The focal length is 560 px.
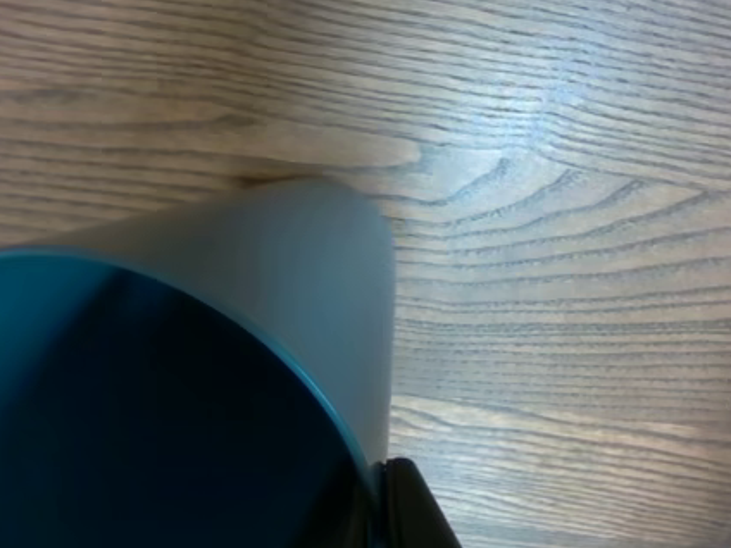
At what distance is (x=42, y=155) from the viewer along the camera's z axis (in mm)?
246

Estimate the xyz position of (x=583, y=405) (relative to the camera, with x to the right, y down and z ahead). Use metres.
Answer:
(0.110, 0.067, 0.279)

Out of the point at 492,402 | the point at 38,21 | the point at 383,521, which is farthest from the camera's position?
the point at 492,402

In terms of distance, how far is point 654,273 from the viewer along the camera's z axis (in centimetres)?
25.9

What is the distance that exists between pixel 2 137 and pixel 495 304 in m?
0.231

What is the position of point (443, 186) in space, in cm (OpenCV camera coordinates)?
(3.5, -3.9, 24.9)

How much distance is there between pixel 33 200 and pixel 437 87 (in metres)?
0.185

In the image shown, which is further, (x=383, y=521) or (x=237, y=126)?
(x=237, y=126)

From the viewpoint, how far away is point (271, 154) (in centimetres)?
24.5

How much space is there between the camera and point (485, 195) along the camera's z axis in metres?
0.250

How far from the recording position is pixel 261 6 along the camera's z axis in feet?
0.751

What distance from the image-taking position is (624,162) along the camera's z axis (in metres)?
0.245

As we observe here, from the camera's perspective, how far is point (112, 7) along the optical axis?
230mm

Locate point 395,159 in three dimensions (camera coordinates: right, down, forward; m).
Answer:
(0.013, -0.050, 0.246)

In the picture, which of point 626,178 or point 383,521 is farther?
point 626,178

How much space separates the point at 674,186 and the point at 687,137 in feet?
0.072

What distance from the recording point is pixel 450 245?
0.841 feet

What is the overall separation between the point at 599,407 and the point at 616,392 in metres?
0.012

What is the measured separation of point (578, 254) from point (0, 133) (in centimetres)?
26.1

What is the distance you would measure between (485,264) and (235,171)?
12.0cm

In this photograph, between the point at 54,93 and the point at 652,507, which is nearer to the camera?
the point at 54,93

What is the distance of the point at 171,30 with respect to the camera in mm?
232

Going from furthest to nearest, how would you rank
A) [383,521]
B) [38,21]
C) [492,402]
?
[492,402] > [38,21] > [383,521]
